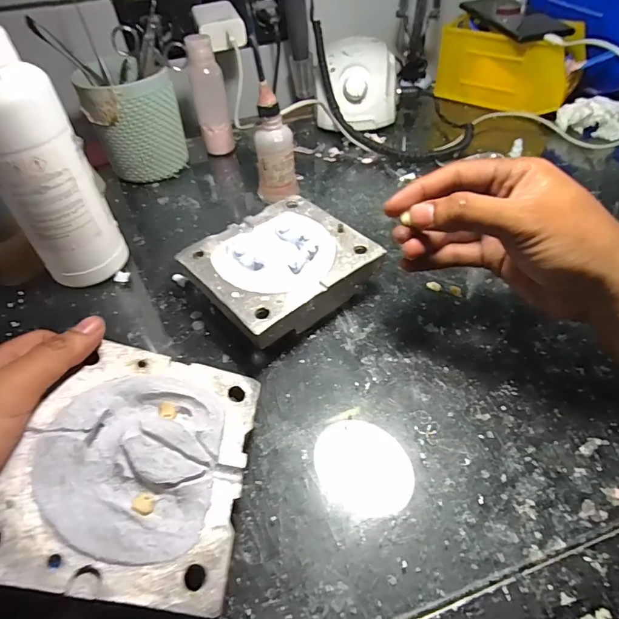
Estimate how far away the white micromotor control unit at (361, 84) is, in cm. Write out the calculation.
Endpoints: (356, 36), (357, 130)
Real size ≈ 12.4 cm
Size in the image = √((357 - 356)² + (130 - 36)²) = 94 px
Focal length ≈ 430 px
Depth = focal length · real size / size in the image = 430 · 12.4 / 94 = 56.7 cm
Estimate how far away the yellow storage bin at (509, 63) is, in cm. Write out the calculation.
Endpoints: (438, 52), (577, 83)
Real size ≈ 19.0 cm
Size in the image = √((577 - 438)² + (83 - 52)²) = 142 px
Depth = focal length · real size / size in the image = 430 · 19.0 / 142 = 57.5 cm
